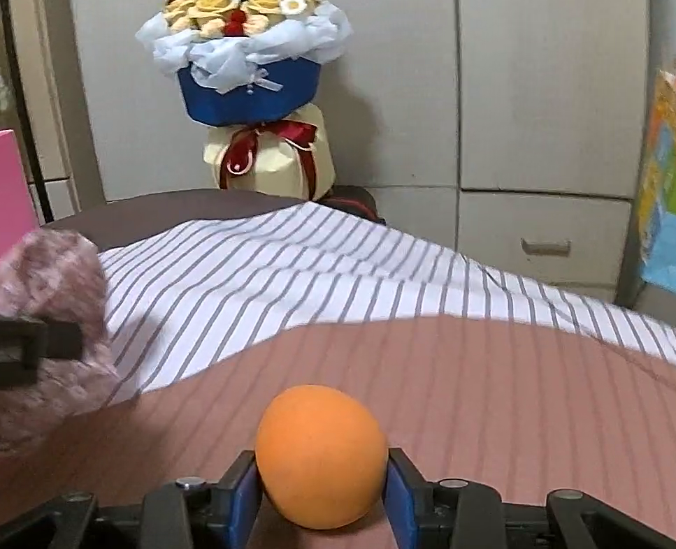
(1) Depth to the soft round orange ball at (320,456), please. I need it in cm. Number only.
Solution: 11.8
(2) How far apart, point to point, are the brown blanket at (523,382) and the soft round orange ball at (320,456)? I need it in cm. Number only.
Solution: 13.4
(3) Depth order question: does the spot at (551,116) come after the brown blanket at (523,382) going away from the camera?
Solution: Yep
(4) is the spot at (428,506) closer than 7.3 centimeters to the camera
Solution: Nope
